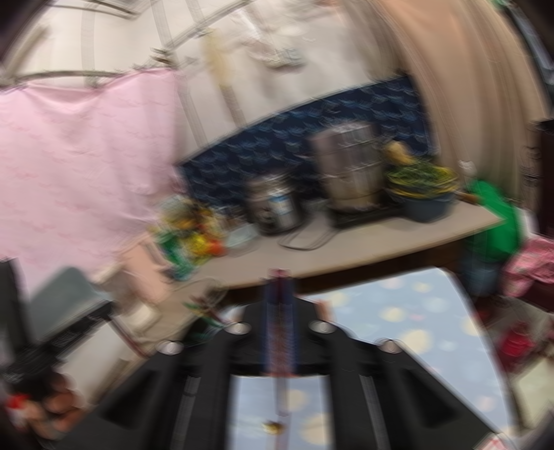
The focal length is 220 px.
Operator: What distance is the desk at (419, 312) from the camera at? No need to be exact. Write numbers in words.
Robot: Thirty-seven centimetres.
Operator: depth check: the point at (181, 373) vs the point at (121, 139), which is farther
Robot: The point at (121, 139).
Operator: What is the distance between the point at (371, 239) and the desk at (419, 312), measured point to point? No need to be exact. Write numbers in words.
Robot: Thirty-three centimetres.
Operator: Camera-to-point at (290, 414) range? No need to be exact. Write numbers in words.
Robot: Twenty-eight centimetres.
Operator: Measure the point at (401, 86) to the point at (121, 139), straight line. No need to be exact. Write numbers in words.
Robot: One hundred forty-four centimetres.
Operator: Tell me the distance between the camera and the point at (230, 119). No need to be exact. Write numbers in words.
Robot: One hundred seventeen centimetres.
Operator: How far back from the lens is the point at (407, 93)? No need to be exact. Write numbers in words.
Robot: Seventy-nine centimetres.
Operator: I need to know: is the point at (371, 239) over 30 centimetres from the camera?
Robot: Yes.
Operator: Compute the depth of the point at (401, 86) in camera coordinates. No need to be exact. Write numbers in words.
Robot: Seventy-nine centimetres.
